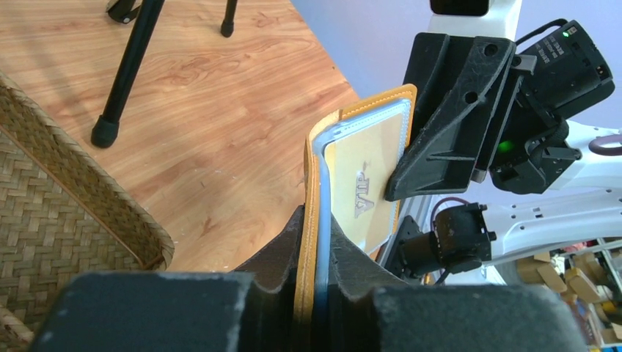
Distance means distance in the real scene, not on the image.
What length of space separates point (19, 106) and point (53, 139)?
0.095ft

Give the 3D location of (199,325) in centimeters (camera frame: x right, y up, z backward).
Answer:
(-1.1, -1.4, -3.1)

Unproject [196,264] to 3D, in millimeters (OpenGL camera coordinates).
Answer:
(-112, -80, -294)

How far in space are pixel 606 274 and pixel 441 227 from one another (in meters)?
4.591

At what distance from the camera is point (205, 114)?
38.0 centimetres

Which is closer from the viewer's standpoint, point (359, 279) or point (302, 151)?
point (359, 279)

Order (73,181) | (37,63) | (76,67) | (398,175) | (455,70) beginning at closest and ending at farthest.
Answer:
(398,175) < (455,70) < (73,181) < (37,63) < (76,67)

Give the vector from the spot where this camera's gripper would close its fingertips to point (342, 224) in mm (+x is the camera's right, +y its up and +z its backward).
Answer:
(14, -5, -6)

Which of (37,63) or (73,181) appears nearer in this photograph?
(73,181)

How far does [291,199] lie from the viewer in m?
0.421

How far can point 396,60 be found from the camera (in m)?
0.687

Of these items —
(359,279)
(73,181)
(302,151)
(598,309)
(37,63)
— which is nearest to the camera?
(359,279)

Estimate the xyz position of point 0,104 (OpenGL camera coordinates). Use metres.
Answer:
(-0.220, 0.052, -0.218)

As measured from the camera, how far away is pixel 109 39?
1.090 feet

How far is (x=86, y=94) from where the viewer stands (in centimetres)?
29.0

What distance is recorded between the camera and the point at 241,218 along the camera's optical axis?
352 millimetres

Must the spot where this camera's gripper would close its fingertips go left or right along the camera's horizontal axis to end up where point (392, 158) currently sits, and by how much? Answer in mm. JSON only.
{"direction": "right", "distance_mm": 43}

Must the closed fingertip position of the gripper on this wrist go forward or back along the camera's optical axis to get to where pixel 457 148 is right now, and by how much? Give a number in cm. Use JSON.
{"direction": "forward", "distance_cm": 5.5}

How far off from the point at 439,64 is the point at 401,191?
0.095 meters

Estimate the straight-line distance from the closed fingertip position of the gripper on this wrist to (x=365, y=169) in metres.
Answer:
0.034

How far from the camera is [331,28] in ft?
2.332

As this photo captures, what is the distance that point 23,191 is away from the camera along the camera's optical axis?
8.92 inches

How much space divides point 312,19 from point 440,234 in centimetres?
54.4

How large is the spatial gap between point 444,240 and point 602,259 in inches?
186.89

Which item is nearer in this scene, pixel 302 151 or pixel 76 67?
pixel 76 67

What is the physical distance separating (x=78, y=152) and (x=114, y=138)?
0.244 feet

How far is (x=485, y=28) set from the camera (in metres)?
0.208
